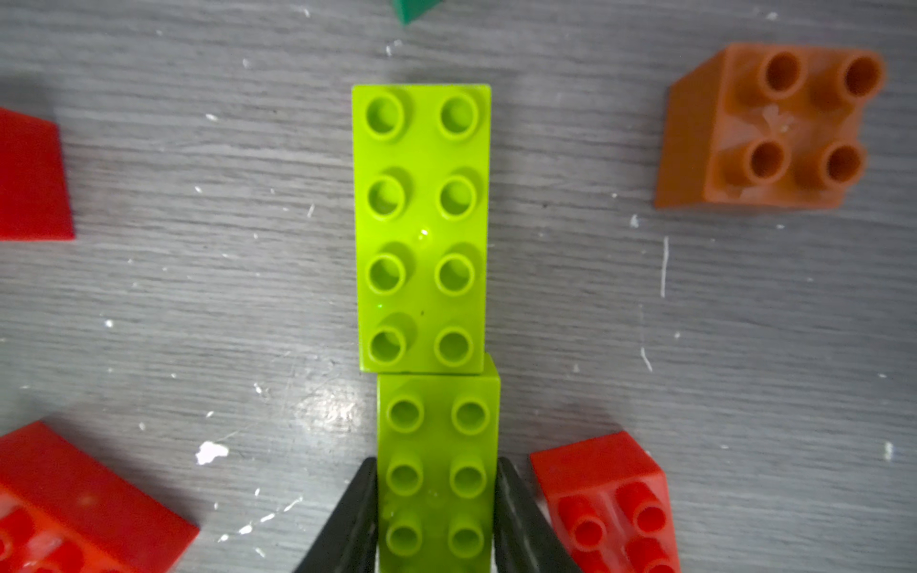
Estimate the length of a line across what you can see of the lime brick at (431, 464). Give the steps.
Real size ~ 2.9 cm
Edges: (378, 464), (496, 464)
Size in pixels = 496 - 378 = 118 px
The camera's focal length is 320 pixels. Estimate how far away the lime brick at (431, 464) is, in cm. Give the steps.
Distance from the camera = focal length * real size / size in pixels = 320 * 2.9 / 118 = 7.9 cm
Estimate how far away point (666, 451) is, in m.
0.101
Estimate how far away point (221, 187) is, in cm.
9.4
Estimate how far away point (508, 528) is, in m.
0.074
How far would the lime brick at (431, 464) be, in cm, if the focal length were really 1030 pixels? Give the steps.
Distance from the camera = focal length * real size / size in pixels = 1030 * 2.9 / 118 = 25.3 cm
